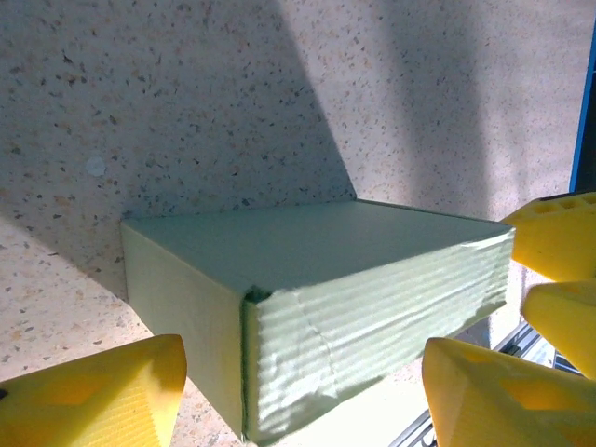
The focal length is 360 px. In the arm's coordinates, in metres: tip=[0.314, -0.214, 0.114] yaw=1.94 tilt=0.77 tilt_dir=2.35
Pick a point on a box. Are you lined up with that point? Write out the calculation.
Box: at (318, 298)
Where the gripper would land if it went straight down: (302, 356)
Gap right in the image ≈ 0.005 m
Gap up in the image ≈ 0.015 m
Image right, in the arm's axes = (cos(yaw), sin(yaw)) = (cos(1.94), sin(1.94)) = (-0.361, 0.933)
Image up, in the arm's axes = (-sin(yaw), cos(yaw)) = (-0.933, -0.361)
Move = gap right * image right + gap up * image up = 0.005 * (-0.361, 0.933) + 0.015 * (-0.933, -0.361) = (-0.016, -0.001) m
New position = tip + move = (0.314, -0.214) + (-0.016, -0.001) = (0.298, -0.215) m
Length of the move = sqrt((-0.016)^2 + (-0.001)^2) = 0.016 m
Lined up (within 0.02 m)? 0.016 < 0.02, so yes
